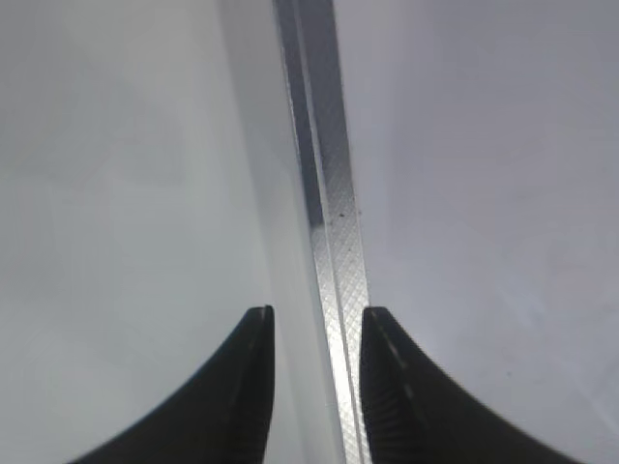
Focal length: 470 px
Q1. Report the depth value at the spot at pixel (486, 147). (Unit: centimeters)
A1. Looks like 15.5 centimeters.

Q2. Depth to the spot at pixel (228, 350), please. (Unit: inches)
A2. The spot at pixel (228, 350) sits about 3.6 inches away.

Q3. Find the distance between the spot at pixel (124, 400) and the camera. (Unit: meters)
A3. It's roughly 0.199 meters from the lens.

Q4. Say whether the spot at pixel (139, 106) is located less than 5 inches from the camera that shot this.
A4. No

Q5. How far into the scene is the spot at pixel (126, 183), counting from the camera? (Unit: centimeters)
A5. Looks like 16.7 centimeters.

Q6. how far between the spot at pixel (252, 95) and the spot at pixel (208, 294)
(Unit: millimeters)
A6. They're about 76 millimeters apart.

